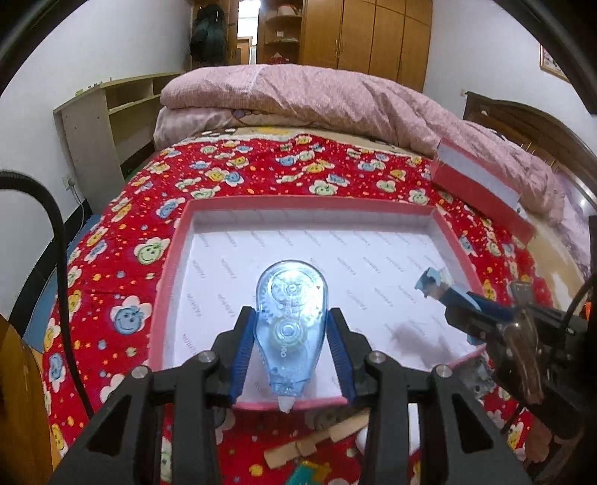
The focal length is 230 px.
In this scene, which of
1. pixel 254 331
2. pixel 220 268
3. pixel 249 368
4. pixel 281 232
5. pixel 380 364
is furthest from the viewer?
pixel 281 232

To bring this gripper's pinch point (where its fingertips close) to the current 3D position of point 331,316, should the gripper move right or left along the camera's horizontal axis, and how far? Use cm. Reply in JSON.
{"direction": "right", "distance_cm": 2.1}

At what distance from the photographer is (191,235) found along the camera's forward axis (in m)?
0.209

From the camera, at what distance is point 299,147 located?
422 millimetres

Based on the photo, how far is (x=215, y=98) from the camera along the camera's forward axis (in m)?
0.535

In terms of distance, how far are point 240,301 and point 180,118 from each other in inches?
26.63

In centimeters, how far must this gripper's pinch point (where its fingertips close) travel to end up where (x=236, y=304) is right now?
6.2

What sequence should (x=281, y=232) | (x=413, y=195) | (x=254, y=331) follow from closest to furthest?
(x=254, y=331) → (x=281, y=232) → (x=413, y=195)

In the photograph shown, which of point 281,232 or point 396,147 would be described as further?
point 396,147

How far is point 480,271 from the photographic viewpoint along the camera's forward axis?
0.218 m

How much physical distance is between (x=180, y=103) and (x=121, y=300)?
0.674 meters

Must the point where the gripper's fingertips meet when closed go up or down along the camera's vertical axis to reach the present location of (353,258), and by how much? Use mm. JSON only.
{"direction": "up", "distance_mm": 31}

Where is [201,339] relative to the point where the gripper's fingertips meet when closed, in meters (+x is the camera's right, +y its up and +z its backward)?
(-0.065, -0.028, -0.024)

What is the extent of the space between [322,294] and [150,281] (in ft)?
0.506

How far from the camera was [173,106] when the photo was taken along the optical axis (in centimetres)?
55.6

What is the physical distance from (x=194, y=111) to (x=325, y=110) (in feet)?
1.324

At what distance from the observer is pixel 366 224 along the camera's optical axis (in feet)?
0.801

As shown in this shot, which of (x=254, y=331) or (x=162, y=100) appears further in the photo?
(x=162, y=100)

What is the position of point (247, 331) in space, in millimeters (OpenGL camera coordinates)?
(-19, -35, -98)

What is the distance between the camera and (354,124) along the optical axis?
585mm

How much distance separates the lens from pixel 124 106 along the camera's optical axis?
80.7 cm

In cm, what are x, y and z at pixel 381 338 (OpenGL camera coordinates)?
(7.5, -6.8, -16.6)

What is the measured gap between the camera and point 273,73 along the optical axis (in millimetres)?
581

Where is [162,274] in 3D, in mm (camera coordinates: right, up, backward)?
(-92, -14, -148)

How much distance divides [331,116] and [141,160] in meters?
1.773

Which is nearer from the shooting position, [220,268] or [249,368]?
[249,368]

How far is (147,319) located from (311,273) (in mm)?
139
